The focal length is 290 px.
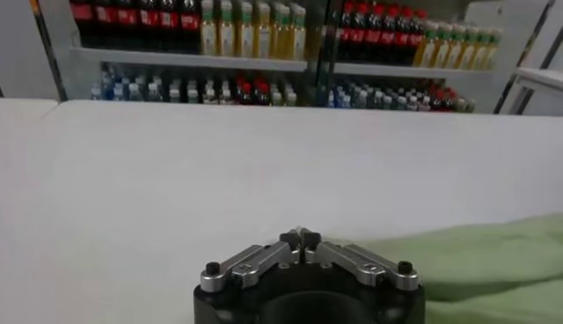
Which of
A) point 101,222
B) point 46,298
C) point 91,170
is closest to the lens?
point 46,298

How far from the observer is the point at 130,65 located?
132.1cm

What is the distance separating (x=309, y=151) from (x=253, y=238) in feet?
0.623

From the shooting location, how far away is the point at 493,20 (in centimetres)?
145.3

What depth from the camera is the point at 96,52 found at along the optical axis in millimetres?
1054

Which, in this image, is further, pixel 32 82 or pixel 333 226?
pixel 32 82

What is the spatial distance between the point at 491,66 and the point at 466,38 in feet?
0.726

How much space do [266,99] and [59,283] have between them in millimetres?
1131

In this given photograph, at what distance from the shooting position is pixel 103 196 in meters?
0.308

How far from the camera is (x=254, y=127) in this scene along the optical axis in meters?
0.479

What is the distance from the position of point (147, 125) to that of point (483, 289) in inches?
18.27

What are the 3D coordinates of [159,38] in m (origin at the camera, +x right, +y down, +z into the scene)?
(-0.467, -0.490, 1.104)

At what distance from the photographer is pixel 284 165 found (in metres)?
0.395

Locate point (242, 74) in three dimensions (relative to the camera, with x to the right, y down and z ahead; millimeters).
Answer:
(-186, -435, 1371)

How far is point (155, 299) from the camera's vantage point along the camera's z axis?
0.722 feet

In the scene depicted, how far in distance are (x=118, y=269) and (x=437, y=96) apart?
5.340 ft

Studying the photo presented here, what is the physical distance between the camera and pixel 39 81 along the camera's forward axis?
63.08 inches

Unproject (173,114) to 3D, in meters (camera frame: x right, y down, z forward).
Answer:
(-0.181, -0.087, 0.485)

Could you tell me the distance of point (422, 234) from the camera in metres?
0.309

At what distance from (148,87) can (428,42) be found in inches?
49.43

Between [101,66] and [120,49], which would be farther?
[101,66]

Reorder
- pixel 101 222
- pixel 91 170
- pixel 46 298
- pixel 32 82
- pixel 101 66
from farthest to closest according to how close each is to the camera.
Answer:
pixel 32 82, pixel 101 66, pixel 91 170, pixel 101 222, pixel 46 298

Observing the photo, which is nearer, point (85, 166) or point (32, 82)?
point (85, 166)
